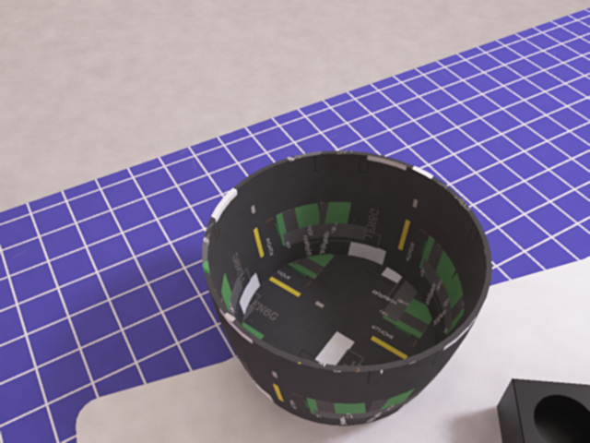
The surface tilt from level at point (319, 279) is 0°.
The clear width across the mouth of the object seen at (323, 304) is 135 mm.
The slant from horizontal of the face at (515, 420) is 88°.
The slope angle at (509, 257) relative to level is 0°.
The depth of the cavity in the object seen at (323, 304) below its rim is 75 mm.
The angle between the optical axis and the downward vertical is 43°.
